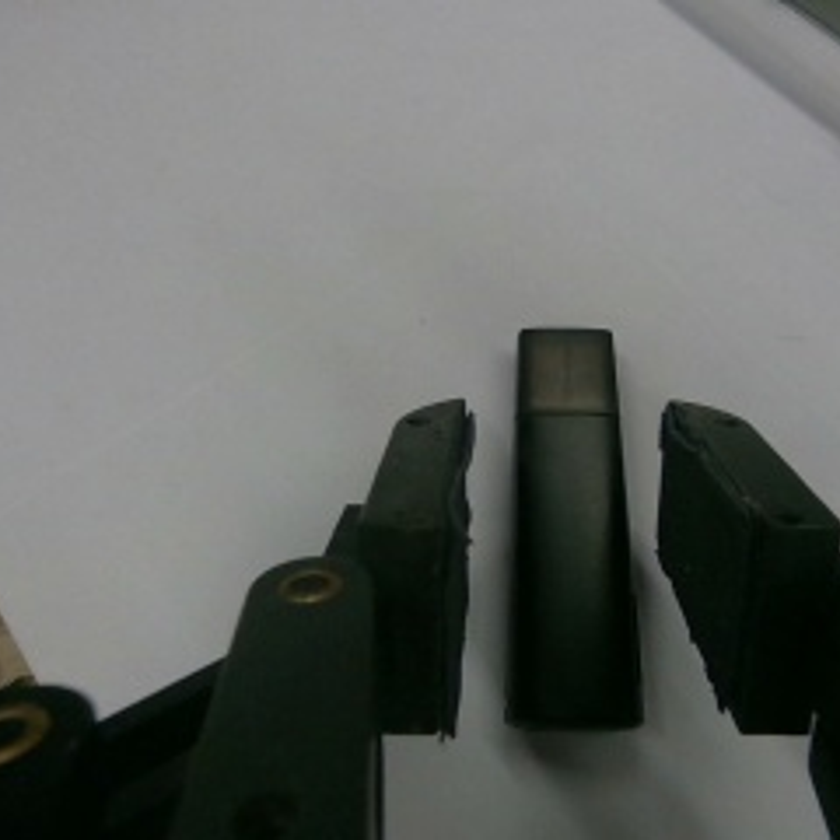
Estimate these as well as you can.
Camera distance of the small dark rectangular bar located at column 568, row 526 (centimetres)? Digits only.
10.9
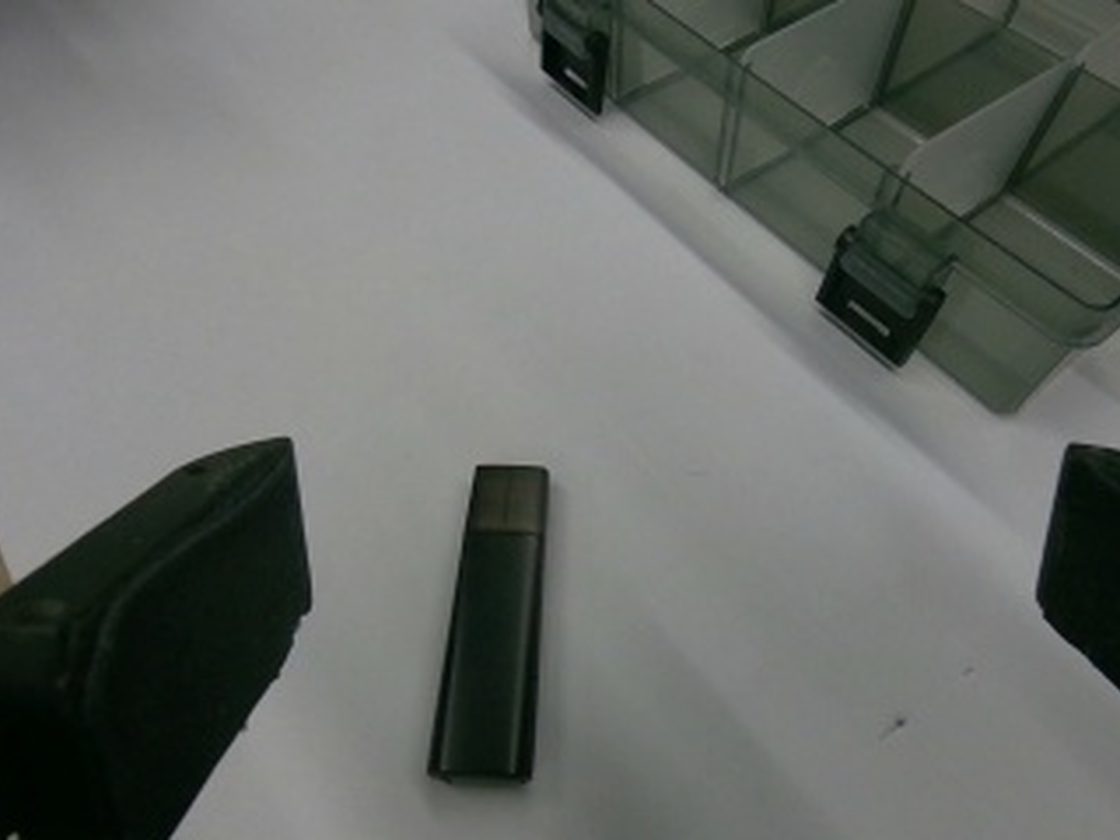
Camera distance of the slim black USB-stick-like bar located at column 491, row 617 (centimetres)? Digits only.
14.3
